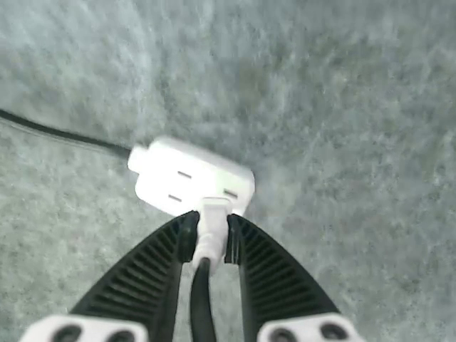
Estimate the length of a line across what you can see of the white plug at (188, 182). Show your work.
Physical size ~ 6.1 cm
Edges: (128, 160), (248, 204)
Size in pixels = sqrt((248 - 128)**2 + (204 - 160)**2) = 128 px
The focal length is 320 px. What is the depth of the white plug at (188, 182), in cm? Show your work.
Distance from the camera = focal length * physical size / size in pixels = 320 * 6.1 / 128 = 15.2 cm
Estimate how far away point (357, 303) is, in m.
0.181
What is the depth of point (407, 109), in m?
0.146
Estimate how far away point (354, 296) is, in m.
0.179
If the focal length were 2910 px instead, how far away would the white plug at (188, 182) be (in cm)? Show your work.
Distance from the camera = focal length * physical size / size in pixels = 2910 * 6.1 / 128 = 138.7 cm
